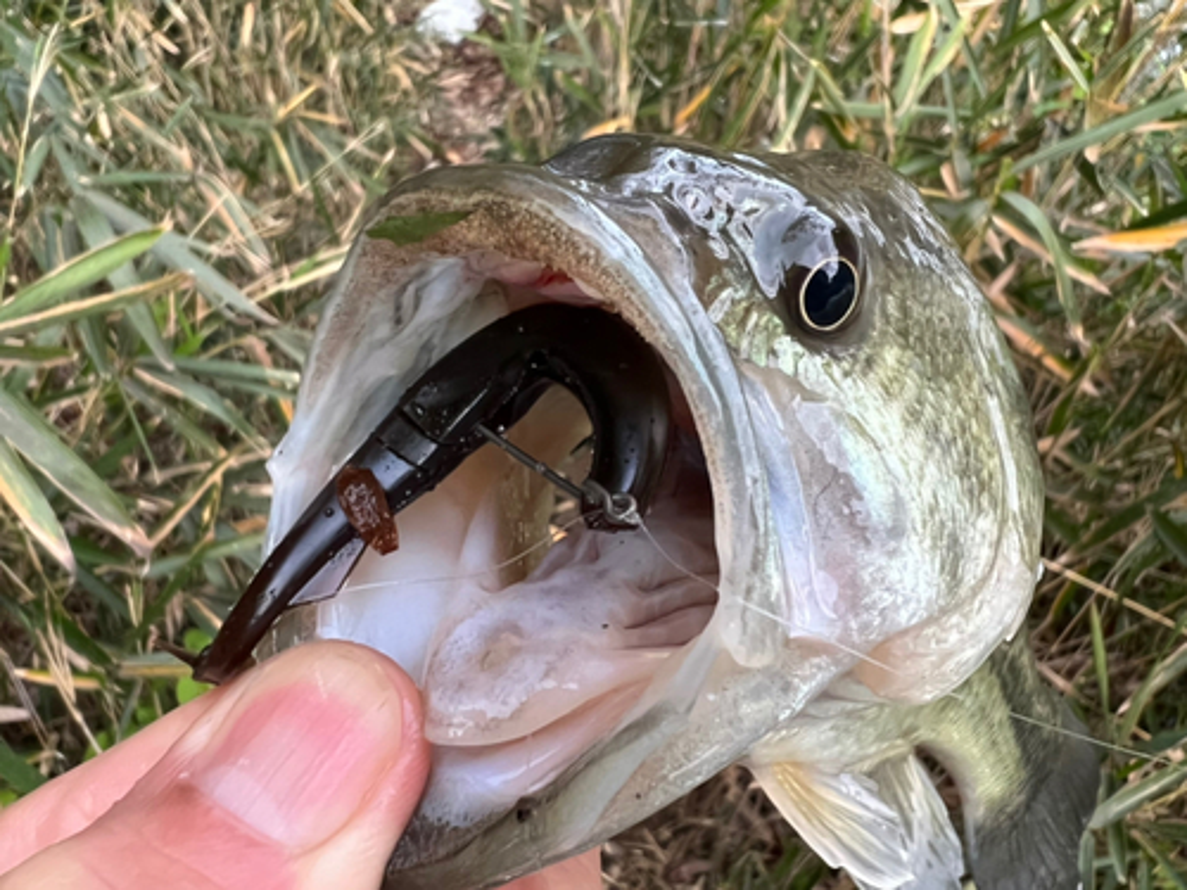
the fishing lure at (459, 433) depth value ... 16 centimeters
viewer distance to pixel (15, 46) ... 23 centimeters
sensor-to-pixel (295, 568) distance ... 16 centimeters
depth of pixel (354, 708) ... 16 centimeters
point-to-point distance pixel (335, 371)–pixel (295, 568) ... 2 centimeters
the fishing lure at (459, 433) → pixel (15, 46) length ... 12 centimeters
